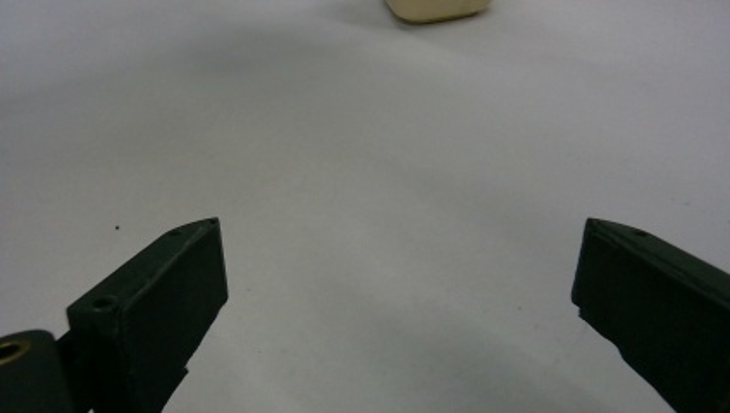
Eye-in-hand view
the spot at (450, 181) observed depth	17.9 centimetres
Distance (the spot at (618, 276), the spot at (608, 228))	1.0 centimetres
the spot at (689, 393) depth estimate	6.4 centimetres
